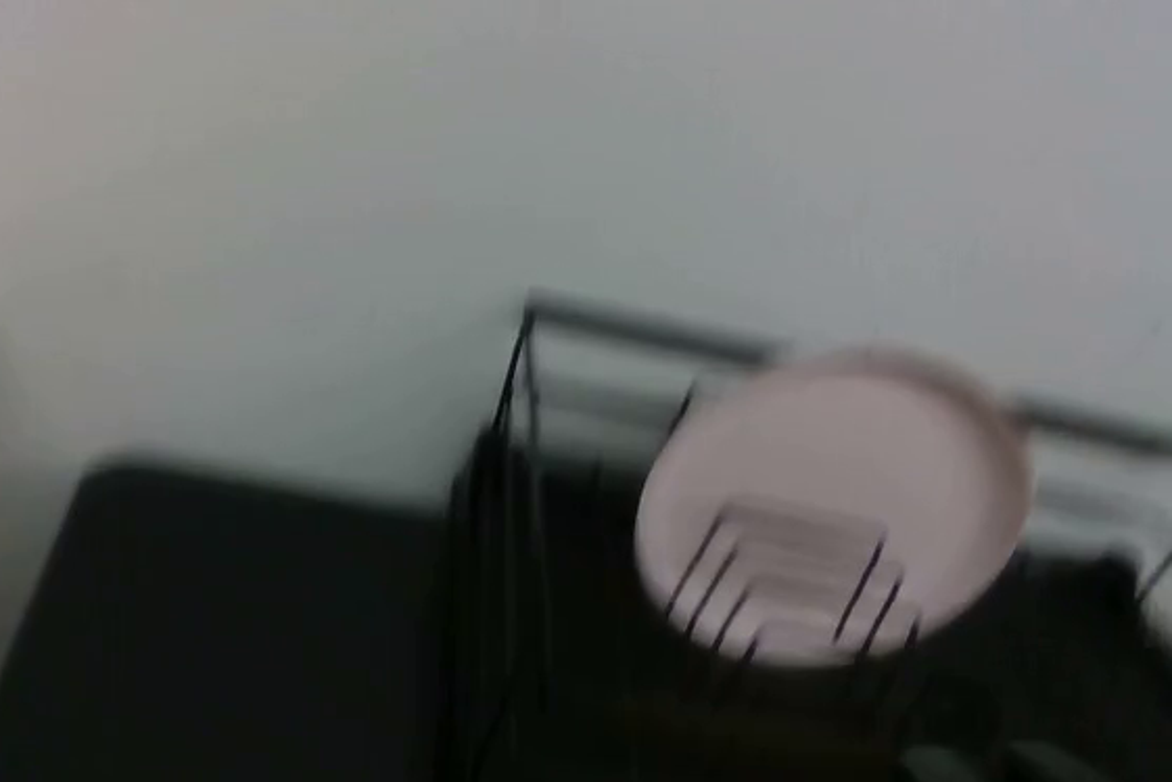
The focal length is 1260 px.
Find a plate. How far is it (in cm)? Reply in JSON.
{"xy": [834, 507], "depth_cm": 63.4}
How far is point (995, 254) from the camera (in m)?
0.648
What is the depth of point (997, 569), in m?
0.636
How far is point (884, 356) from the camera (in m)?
0.583
